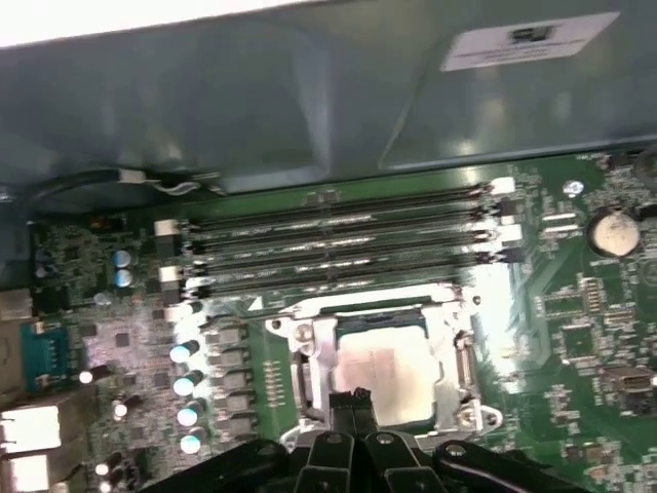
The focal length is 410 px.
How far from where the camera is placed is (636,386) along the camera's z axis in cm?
17.5

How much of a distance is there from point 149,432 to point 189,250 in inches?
3.55

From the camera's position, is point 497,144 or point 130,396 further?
point 130,396

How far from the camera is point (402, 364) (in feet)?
0.598

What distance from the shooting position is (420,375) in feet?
0.598

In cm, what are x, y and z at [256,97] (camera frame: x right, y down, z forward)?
(-1.6, -3.6, 9.4)

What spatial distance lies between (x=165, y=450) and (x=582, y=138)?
9.27 inches

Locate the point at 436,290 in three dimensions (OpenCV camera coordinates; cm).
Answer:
(5.1, 1.8, 18.8)

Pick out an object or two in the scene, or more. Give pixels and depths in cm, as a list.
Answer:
- cpu [387, 372]: 18.2 cm
- case wall [309, 91]: 9.5 cm

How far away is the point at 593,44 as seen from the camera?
87 millimetres

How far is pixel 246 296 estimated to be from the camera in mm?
192

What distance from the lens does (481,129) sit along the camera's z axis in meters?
0.143

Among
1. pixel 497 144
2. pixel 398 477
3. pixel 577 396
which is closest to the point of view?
pixel 398 477

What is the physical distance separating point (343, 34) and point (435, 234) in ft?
0.429

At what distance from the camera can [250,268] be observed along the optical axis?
0.629 ft

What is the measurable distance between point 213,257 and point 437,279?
105 mm

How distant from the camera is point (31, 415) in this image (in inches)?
6.44

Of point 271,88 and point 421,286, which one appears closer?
point 271,88
